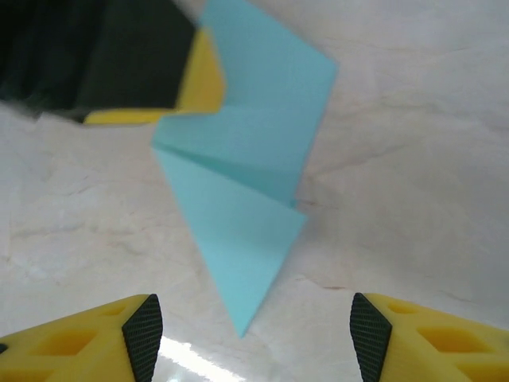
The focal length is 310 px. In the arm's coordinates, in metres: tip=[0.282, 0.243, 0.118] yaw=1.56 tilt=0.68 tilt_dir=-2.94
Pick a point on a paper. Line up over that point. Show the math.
Paper: at (234, 162)
Spot straight below the gripper: (283, 281)
Gap right in the picture ≈ -0.029 m
Gap up in the picture ≈ 0.076 m
Picture right, in the arm's axes = (cos(yaw), sin(yaw)) = (cos(1.56), sin(1.56)) = (0.011, 1.000)
Picture up, in the arm's axes = (-sin(yaw), cos(yaw)) = (-1.000, 0.011)
Move = gap right × picture right + gap up × picture up = -0.029 × (0.011, 1.000) + 0.076 × (-1.000, 0.011) = (-0.076, -0.028) m
Target = tip + move = (0.282, 0.243) + (-0.076, -0.028) = (0.206, 0.215) m
Length of the move = √((-0.076)² + (-0.028)²) = 0.081 m
Lined up before moving (within 0.02 m)? 0.081 ≥ 0.02, so no
